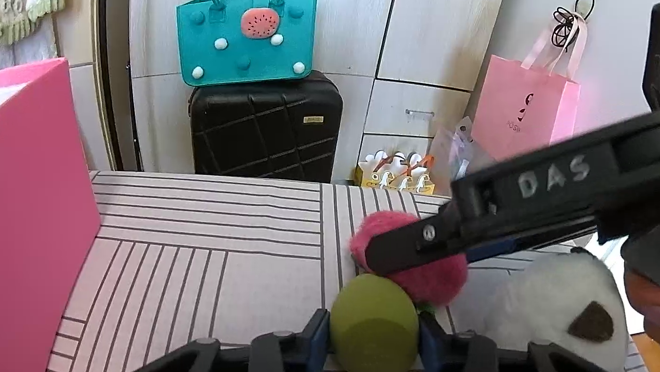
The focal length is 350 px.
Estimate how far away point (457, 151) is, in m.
1.062
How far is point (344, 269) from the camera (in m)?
0.200
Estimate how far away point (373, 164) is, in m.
1.130
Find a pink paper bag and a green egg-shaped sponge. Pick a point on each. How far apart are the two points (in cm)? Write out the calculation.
Pink paper bag: at (526, 109), depth ≈ 73.0 cm
Green egg-shaped sponge: at (372, 318), depth ≈ 12.8 cm
Offset across the image ≈ 49.1 cm
Depth offset = 73.0 - 12.8 = 60.2 cm
Distance = √(offset across the image² + depth offset²) = √(49.1² + 60.2²) = 77.7 cm
